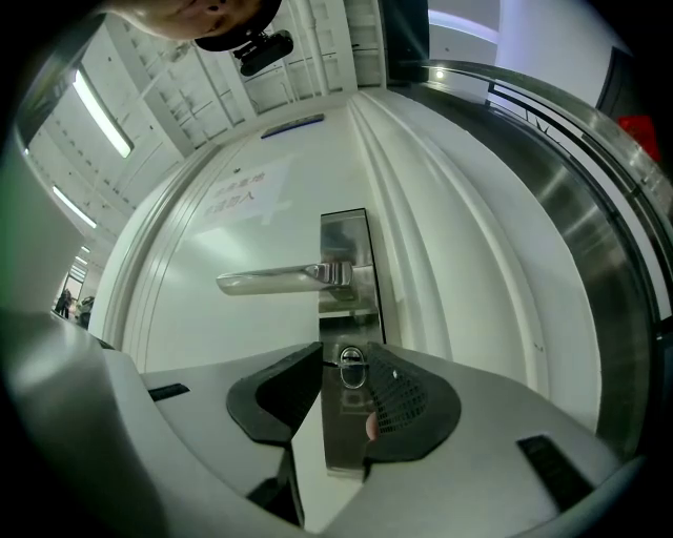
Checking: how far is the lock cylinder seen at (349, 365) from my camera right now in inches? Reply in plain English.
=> 5.1 inches.
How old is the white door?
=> Can't tell from the photo.
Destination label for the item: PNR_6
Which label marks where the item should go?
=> The item should go to the place labelled PNR_6.
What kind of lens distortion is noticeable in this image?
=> The image has strong fisheye distortion, with straight edges bowed into curves and dark corners.
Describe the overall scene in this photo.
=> A gripper with dark fingertips reaches toward the metal lock plate of a white door, just below its lever handle. A paper notice with reddish writing is on the door, and part of a person's face is visible at the top. Ceiling lights and white beams appear on the left, with a curved-looking metallic surface on the right.
